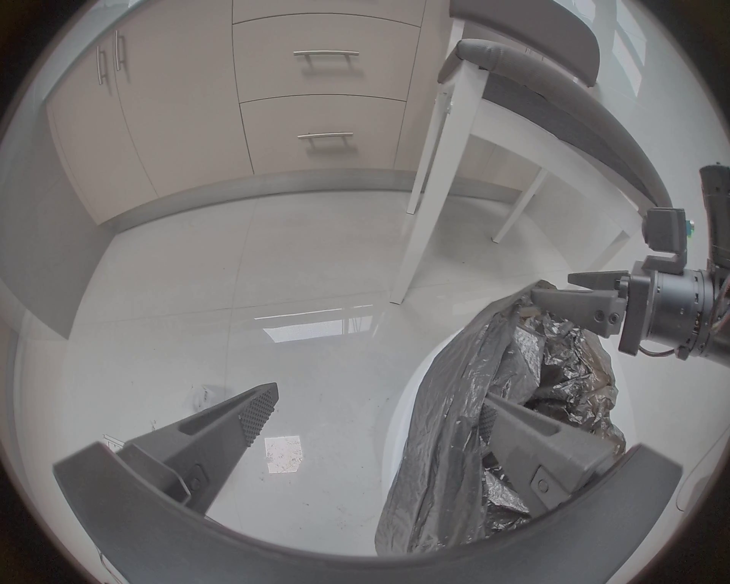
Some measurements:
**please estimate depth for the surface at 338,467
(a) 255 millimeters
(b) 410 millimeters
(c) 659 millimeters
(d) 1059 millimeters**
a

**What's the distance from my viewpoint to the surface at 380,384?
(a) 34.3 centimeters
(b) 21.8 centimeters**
a

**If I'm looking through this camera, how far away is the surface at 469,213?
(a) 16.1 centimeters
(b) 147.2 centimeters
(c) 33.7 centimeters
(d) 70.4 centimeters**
d

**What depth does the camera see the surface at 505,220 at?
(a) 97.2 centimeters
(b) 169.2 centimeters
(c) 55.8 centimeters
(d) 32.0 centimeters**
c

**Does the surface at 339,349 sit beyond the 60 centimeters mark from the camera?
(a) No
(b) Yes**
a

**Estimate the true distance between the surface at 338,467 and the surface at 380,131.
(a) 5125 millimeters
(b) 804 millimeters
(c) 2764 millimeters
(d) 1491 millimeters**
b

